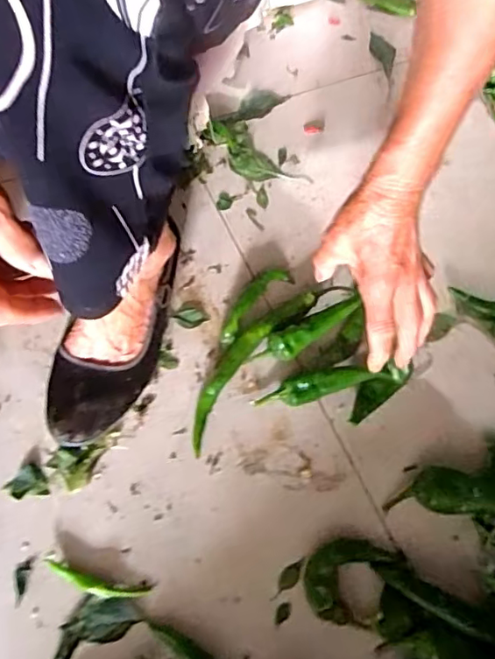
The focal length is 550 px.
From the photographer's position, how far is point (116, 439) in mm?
510

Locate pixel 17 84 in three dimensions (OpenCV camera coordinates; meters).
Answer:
(-0.072, -0.076, 0.158)

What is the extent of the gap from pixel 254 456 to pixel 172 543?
0.103 metres

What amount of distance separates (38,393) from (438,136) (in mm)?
405

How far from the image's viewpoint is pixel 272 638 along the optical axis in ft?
1.586

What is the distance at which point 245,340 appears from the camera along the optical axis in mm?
540

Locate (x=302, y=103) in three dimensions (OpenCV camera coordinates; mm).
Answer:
(69, -287, 680)

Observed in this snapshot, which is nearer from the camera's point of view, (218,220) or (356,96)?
(218,220)

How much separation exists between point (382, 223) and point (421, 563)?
0.298 m

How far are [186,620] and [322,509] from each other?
146mm

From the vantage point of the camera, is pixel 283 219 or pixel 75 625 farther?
pixel 283 219

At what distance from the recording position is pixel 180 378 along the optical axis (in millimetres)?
542

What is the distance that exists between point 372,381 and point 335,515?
12.6cm

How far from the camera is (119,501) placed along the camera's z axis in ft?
1.630

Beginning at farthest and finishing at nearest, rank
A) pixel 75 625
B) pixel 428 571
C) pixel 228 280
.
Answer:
pixel 228 280
pixel 428 571
pixel 75 625

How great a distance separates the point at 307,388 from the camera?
0.534m

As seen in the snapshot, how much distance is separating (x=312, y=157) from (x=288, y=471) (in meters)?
0.359

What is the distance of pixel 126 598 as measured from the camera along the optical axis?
47.2cm

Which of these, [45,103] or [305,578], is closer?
[45,103]

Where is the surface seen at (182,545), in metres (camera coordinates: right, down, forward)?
(-0.058, 0.183, 0.496)

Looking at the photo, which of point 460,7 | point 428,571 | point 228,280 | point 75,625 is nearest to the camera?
point 460,7

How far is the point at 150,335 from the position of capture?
511mm

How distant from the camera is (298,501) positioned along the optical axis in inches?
20.40
